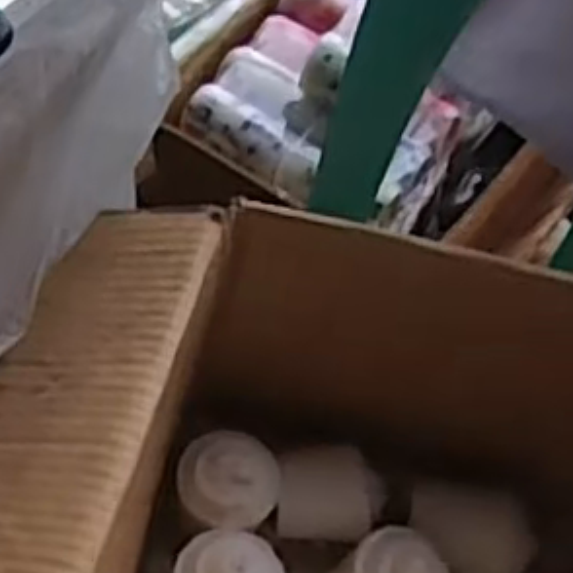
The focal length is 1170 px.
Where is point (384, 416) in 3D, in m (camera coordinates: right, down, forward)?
(0.057, 0.076, 0.691)

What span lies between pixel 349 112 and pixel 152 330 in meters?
0.179

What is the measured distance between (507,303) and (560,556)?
164 millimetres

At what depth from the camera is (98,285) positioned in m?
0.568

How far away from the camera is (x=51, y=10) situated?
494mm

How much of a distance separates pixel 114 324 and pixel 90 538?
115mm

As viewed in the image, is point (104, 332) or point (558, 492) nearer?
point (104, 332)

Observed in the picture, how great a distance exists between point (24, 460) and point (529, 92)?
0.330m

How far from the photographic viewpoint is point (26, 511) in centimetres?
48.8

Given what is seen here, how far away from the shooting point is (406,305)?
652 millimetres

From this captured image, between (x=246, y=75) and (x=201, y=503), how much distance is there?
0.485 m

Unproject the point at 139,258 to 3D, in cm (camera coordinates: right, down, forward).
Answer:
(-7.2, -1.4, 56.9)

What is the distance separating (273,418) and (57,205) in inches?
8.30

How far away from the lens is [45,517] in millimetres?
483

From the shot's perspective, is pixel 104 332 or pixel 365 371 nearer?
pixel 104 332

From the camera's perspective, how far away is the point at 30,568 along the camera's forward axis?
18.29 inches

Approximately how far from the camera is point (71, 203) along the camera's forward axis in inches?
21.05

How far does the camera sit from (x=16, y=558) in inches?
18.54

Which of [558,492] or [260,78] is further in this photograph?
[260,78]

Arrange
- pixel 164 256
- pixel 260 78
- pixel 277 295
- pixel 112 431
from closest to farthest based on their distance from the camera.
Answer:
1. pixel 112 431
2. pixel 164 256
3. pixel 277 295
4. pixel 260 78

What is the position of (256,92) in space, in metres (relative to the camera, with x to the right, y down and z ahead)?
(-0.027, -0.166, 1.024)

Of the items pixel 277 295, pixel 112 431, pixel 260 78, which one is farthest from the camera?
pixel 260 78

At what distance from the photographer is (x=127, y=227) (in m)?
0.585
